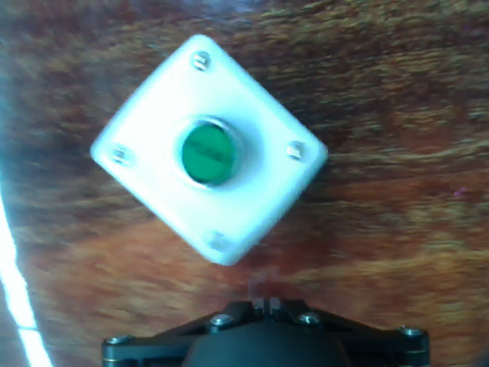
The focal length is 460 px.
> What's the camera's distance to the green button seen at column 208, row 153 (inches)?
7 inches
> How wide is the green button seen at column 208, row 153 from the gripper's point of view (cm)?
2 centimeters
